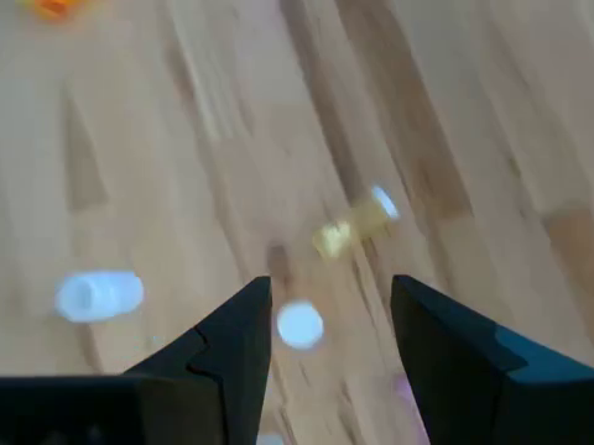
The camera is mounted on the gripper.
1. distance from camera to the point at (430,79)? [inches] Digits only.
12.2
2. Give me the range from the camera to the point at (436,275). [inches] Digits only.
11.6
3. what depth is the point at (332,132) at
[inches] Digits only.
12.3
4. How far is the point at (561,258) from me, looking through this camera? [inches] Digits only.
11.4
